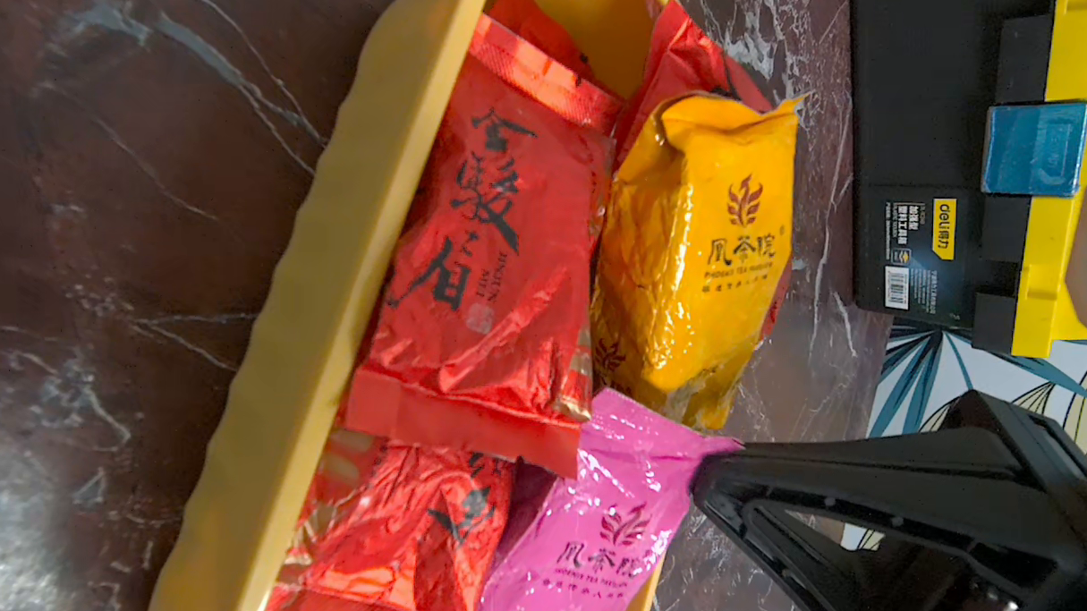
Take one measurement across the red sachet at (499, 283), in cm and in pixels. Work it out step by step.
Physical span ≈ 9.8 cm
Edge pixels: (458, 448), (556, 62)
Apparent span = √((556 − 458)² + (448 − 62)²) = 398 px
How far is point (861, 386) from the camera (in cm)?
68.6
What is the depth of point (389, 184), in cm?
12.1
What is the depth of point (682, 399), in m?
0.178
